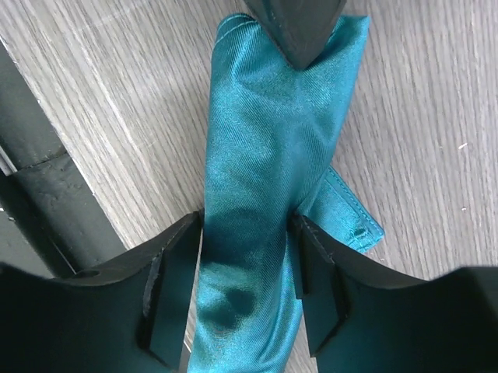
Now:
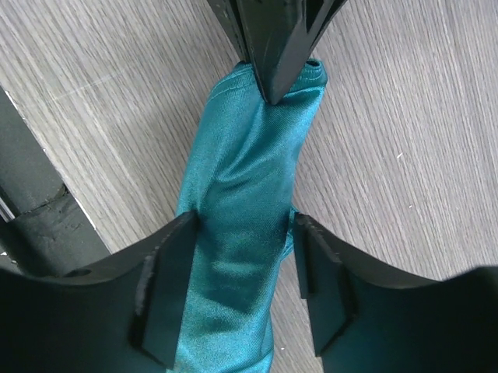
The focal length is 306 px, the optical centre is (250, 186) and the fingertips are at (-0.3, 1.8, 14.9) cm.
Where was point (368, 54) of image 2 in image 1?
[446, 6]
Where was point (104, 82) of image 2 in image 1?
[105, 24]
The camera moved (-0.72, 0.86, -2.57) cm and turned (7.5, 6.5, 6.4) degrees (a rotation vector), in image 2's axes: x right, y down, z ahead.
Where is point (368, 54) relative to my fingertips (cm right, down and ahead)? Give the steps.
Same point in image 1: (446, 6)
Lens distortion: small
Corrected for the turn = (446, 6) rotated by (-7.5, -6.5, -6.4) degrees = (373, 49)
Parallax in x = 373 - 368 = 5 px, too small to triangulate
Estimated depth: about 16.6 cm
Right of the camera: about 6.5 cm
Down from the camera: about -7.3 cm
From the fingertips = (right, down, depth) - fingertips = (6.5, -7.3, 16.6) - (-0.3, 1.8, 14.9) = (6.8, -9.1, 1.7) cm
Is that point where the fingertips would close? no
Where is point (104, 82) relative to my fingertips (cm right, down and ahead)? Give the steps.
Same point in image 1: (105, 24)
Lens distortion: small
Corrected for the turn = (105, 24) rotated by (-7.5, -6.5, -6.4) degrees = (54, 82)
Parallax in x = 54 - 104 = -50 px
Pixels from centre = 54 - 250 = -196 px
Depth = (focal length * move right - pixels from centre * move ahead) / parallax = (306 * (-0.72) - (-196) * (-2.57)) / (-50) = (-220.32 - 503.72) / (-50) = -724.04 / (-50) = 14.5 cm
Right of the camera = (x - centre x) * depth / focal length = (104 - 250) * 14.5 / 306 = -6.9 cm
Down from the camera = (y - centre y) * depth / focal length = (82 - 186) * 14.5 / 306 = -4.9 cm
From the fingertips = (right, down, depth) - fingertips = (-6.9, -4.9, 14.5) - (-0.3, 1.8, 14.9) = (-6.6, -6.7, -0.4) cm
Is that point where the fingertips would close? no
